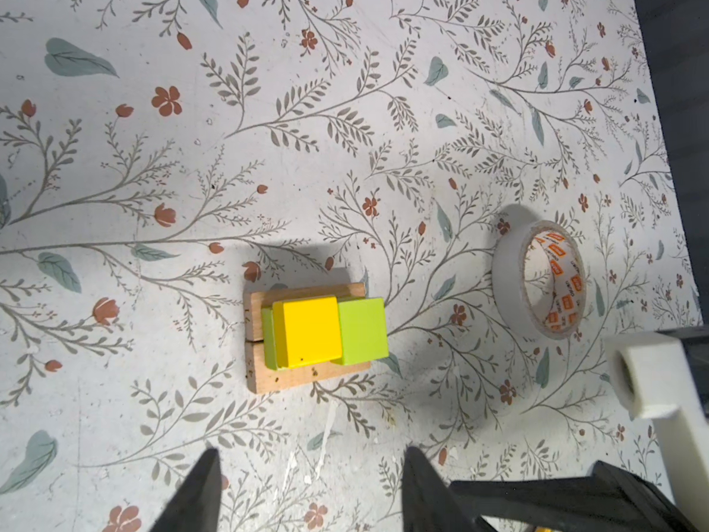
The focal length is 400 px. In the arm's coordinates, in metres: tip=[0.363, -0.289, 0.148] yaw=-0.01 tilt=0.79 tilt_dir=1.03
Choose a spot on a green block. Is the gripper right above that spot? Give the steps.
Green block: at (363, 313)
Where the gripper would land: (190, 395)
Offset right in the picture ≈ 0.079 m
Offset up in the picture ≈ 0.039 m
Picture right, in the arm's axes = (cos(yaw), sin(yaw)) = (cos(-0.01), sin(-0.01)) = (1.000, -0.010)
Picture up, in the arm's axes = (-sin(yaw), cos(yaw)) = (0.010, 1.000)
Move = offset right × picture right + offset up × picture up = 0.079 × (1.000, -0.010) + 0.039 × (0.010, 1.000) = (0.079, 0.038) m
Goal = tip + move = (0.363, -0.289) + (0.079, 0.038) = (0.442, -0.251) m
Distance to move = √(0.079² + 0.038²) = 0.088 m
Lined up (within 0.02 m)? 0.088 ≥ 0.02, so no
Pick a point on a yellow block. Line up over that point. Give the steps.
Yellow block: at (307, 328)
Where the gripper would land: (190, 395)
Offset right in the picture ≈ 0.046 m
Offset up in the picture ≈ 0.032 m
Picture right, in the arm's axes = (cos(yaw), sin(yaw)) = (cos(-0.01), sin(-0.01)) = (1.000, -0.010)
Picture up, in the arm's axes = (-sin(yaw), cos(yaw)) = (0.010, 1.000)
Move = offset right × picture right + offset up × picture up = 0.046 × (1.000, -0.010) + 0.032 × (0.010, 1.000) = (0.046, 0.032) m
Goal = tip + move = (0.363, -0.289) + (0.046, 0.032) = (0.409, -0.257) m
Distance to move = √(0.046² + 0.032²) = 0.056 m
Lined up already (within 0.02 m)? 0.056 ≥ 0.02, so no
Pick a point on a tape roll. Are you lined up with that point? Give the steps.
Tape roll: at (537, 263)
Where the gripper would land: (190, 395)
Offset right in the picture ≈ 0.299 m
Offset up in the picture ≈ 0.084 m
Picture right, in the arm's axes = (cos(yaw), sin(yaw)) = (cos(-0.01), sin(-0.01)) = (1.000, -0.010)
Picture up, in the arm's axes = (-sin(yaw), cos(yaw)) = (0.010, 1.000)
Move = offset right × picture right + offset up × picture up = 0.299 × (1.000, -0.010) + 0.084 × (0.010, 1.000) = (0.300, 0.081) m
Goal = tip + move = (0.363, -0.289) + (0.300, 0.081) = (0.663, -0.208) m
Distance to move = √(0.300² + 0.081²) = 0.311 m
Lined up (within 0.02 m)? 0.311 ≥ 0.02, so no
